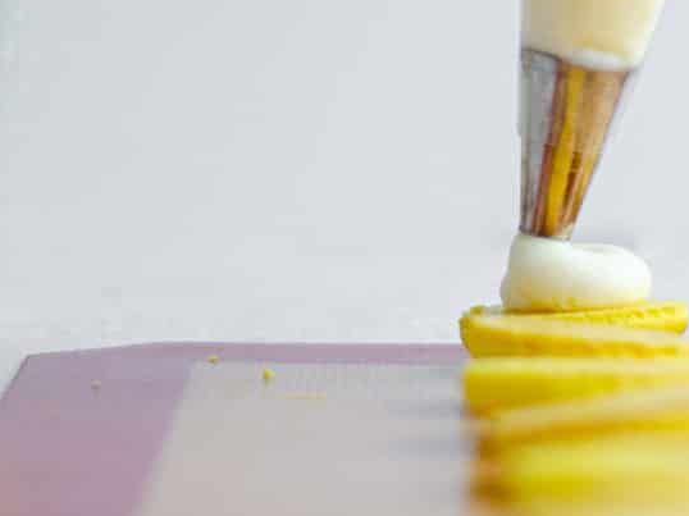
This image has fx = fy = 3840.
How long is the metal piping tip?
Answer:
I'd put the metal piping tip at 3.3 cm.
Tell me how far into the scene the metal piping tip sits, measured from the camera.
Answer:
Looks like 71.9 cm.
